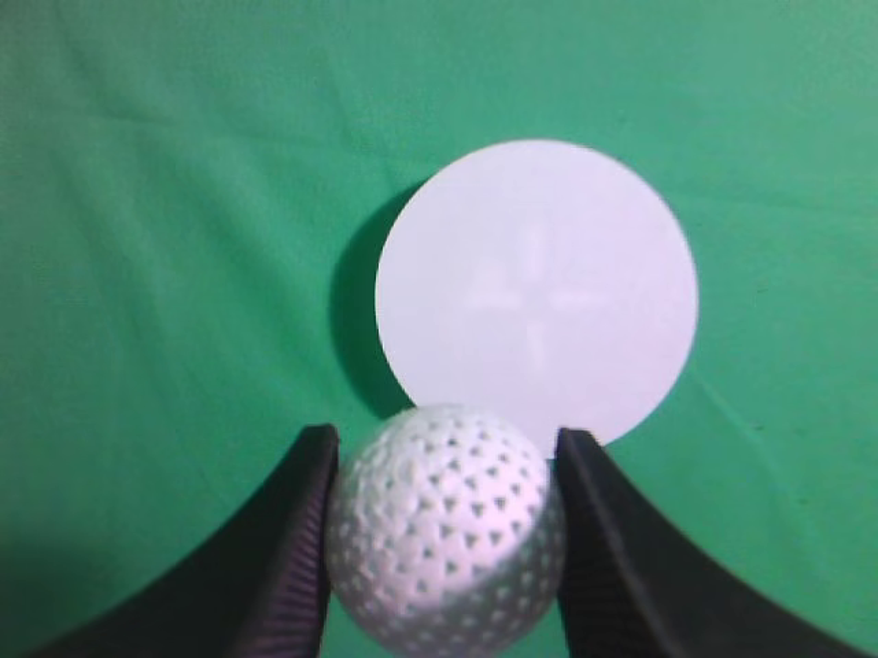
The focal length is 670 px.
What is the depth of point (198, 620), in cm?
6.5
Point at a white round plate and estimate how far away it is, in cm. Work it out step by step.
Pixel: (538, 287)
Edges: (391, 231), (687, 351)
Apparent span = √((687 − 391)² + (351 − 231)²) = 319 px
Actual span ≈ 11.8 cm
Distance from the camera = focal length × actual span / apparent span = 670 × 11.8 / 319 = 24.8 cm
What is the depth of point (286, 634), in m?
0.076
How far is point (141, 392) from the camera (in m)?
0.280
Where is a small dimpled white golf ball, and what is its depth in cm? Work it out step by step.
Pixel: (446, 540)
Edges: (327, 531), (564, 531)
Apparent span = 564 − 327 = 237 px
Actual span ≈ 3.5 cm
Distance from the camera = focal length × actual span / apparent span = 670 × 3.5 / 237 = 9.9 cm
